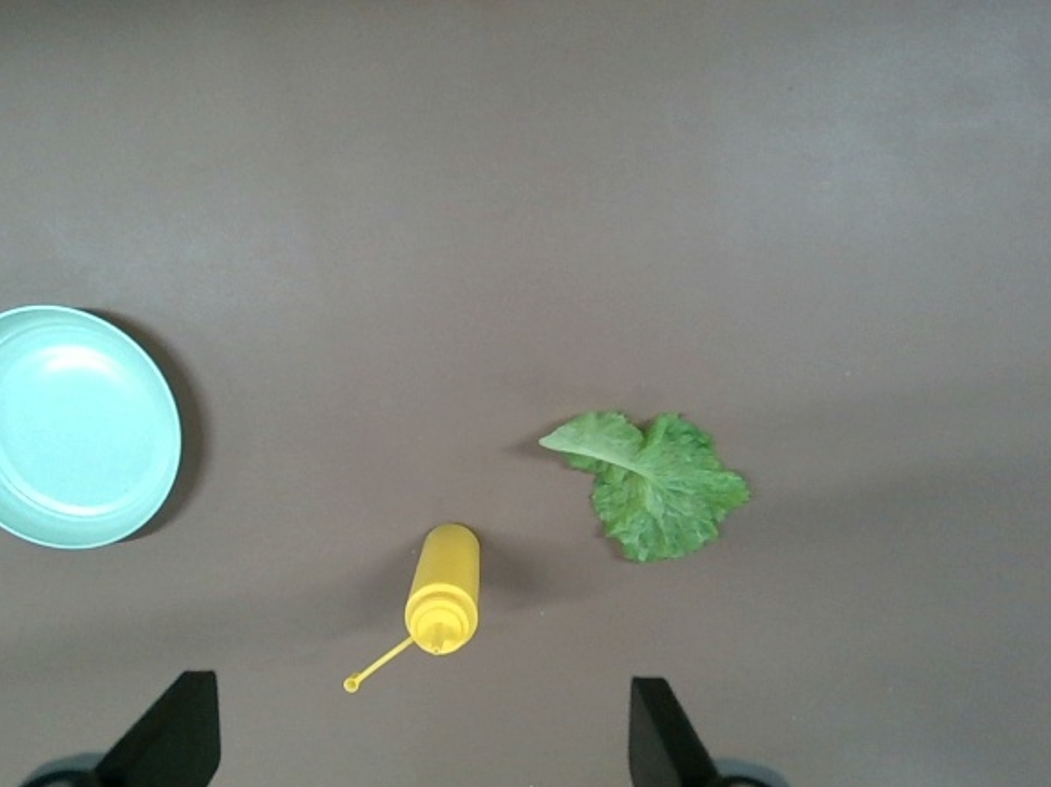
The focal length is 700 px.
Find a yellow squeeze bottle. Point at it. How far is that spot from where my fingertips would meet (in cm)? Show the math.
Where the fingertips would meet: at (430, 692), depth ≈ 16.4 cm
Yellow squeeze bottle: at (445, 587), depth ≈ 45.0 cm
Ahead = object depth - fingertip depth = 45.0 - 16.4 = 28.6 cm
Right of the fingertips ≈ -0.9 cm
Down from the fingertips ≈ 3.7 cm
Total distance = √(ahead² + right² + down²) = √(28.6² + (-0.9)² + 3.7²) = 28.9 cm
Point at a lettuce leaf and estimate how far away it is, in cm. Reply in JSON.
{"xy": [653, 482], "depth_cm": 55.2}
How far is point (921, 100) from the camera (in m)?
0.511
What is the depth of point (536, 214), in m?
0.536
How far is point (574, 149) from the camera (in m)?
0.526
